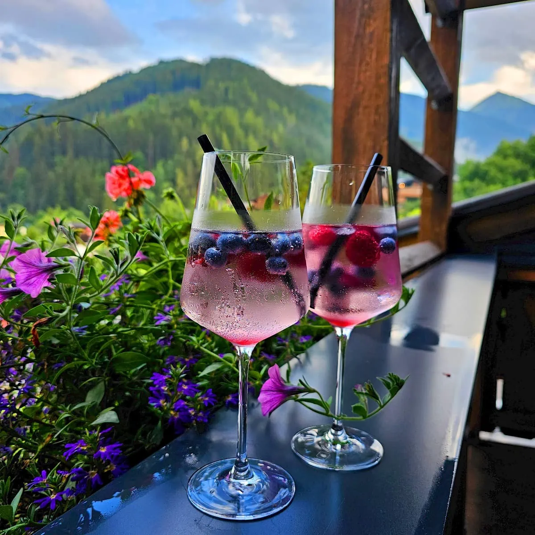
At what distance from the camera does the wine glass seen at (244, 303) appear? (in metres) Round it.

0.45 metres

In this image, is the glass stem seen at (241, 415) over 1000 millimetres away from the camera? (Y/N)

N

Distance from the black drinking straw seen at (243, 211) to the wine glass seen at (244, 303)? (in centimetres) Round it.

6 centimetres

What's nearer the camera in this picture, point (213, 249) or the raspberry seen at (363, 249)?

point (213, 249)

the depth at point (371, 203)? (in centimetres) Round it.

55 centimetres

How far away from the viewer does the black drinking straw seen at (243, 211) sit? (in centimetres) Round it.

45 centimetres

